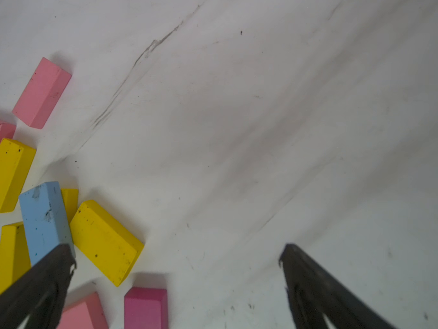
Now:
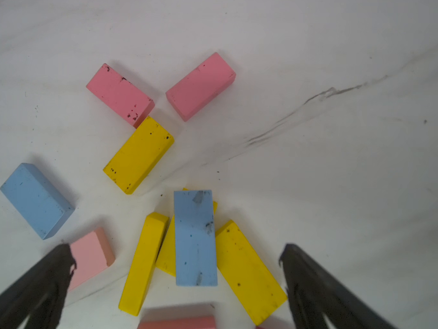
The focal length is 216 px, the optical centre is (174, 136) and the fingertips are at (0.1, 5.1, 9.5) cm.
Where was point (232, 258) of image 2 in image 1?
[86, 234]
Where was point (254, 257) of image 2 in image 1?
[104, 226]
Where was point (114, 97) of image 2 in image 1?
out of view
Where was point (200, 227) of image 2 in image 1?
[42, 218]
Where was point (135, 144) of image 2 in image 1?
out of view
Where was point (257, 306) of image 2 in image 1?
[114, 269]
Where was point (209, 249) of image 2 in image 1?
[51, 234]
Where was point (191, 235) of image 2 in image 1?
[36, 228]
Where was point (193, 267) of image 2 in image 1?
[41, 254]
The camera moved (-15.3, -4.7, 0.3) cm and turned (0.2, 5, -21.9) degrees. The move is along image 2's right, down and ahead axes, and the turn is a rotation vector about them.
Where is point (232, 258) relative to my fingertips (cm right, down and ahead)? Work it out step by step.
Match in image 1: (86, 234)
Lens distortion: small
With the camera's turn undone = (86, 234) rotated by (-0.2, -5, 21.9) degrees = (31, 194)
Shift in x = 31 − 232 = -201 px
Pixels from centre = 31 − 174 = -143 px
Depth = (focal length × move right − pixels from centre × move ahead) ÷ shift = (216 × (-15.3) − (-143) × 0.3) ÷ (-201) = (-3304.8 − (-42.9)) ÷ (-201) = -3261.9 ÷ (-201) = 16.2 cm
Right of the camera ≈ 4.4 cm
Down from the camera ≈ 8.5 cm
From the fingertips = (right, down, depth) − fingertips = (4.4, 8.5, 16.2) − (0.1, 5.1, 9.5) = (4.3, 3.4, 6.7) cm
Between the fingers? no
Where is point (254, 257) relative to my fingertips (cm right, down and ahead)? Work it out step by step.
Match in image 1: (104, 226)
Lens distortion: small
With the camera's turn undone = (104, 226) rotated by (-0.2, -5, 21.9) degrees = (53, 193)
Shift in x = 53 − 254 = -201 px
Pixels from centre = 53 − 174 = -121 px
Depth = (focal length × move right − pixels from centre × move ahead) ÷ shift = (216 × (-15.3) − (-121) × 0.3) ÷ (-201) = (-3304.8 − (-36.3)) ÷ (-201) = -3268.5 ÷ (-201) = 16.3 cm
Right of the camera ≈ 6.0 cm
Down from the camera ≈ 8.6 cm
From the fingertips = (right, down, depth) − fingertips = (6.0, 8.6, 16.3) − (0.1, 5.1, 9.5) = (5.9, 3.5, 6.8) cm
Between the fingers? no
